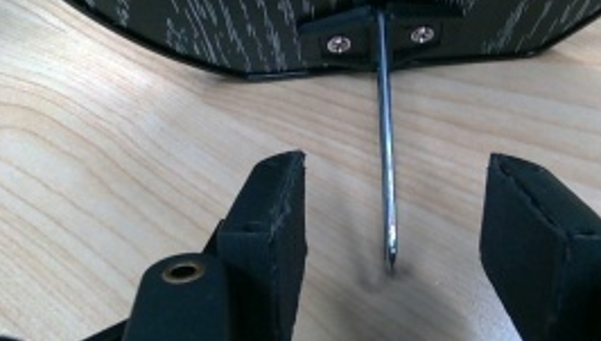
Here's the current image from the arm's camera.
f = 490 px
**Question:** How much distance separates the camera from the surface at [572, 312], in millimeters? Reply in plain English.
**Answer:** The camera is 71 mm from the surface at [572, 312].

**Question:** Along the viewing direction, how far away is the surface at [432, 64], in millimeters? Reply in plain English.
**Answer:** 161 mm.

**Question:** I'd like to know which is nearer the camera: the surface at [19, 64] or the surface at [453, 93]. Reply in plain English.
**Answer:** The surface at [453, 93] is nearer.

